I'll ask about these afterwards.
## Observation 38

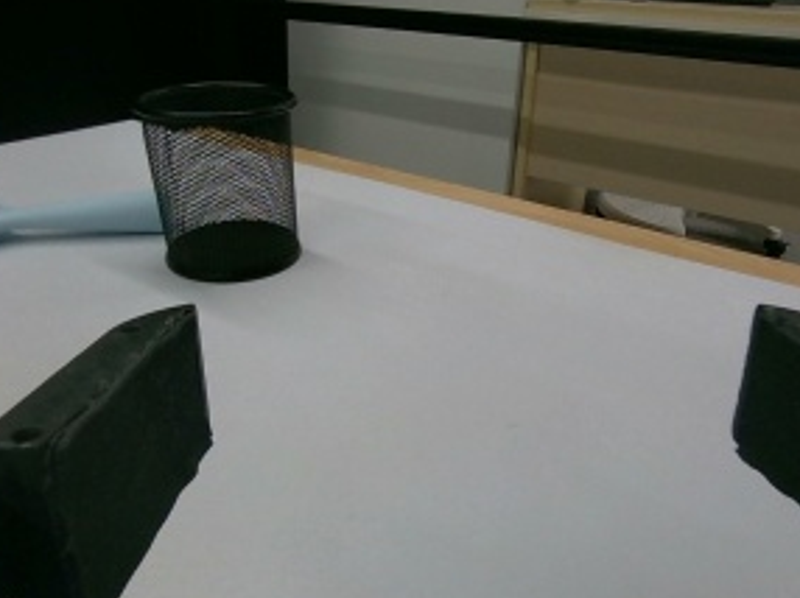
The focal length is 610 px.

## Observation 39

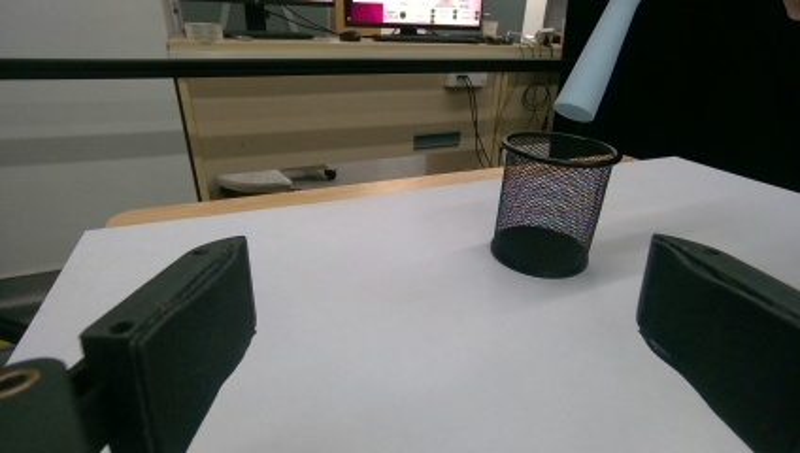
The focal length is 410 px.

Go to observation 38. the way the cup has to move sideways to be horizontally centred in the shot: right.
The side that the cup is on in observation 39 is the right.
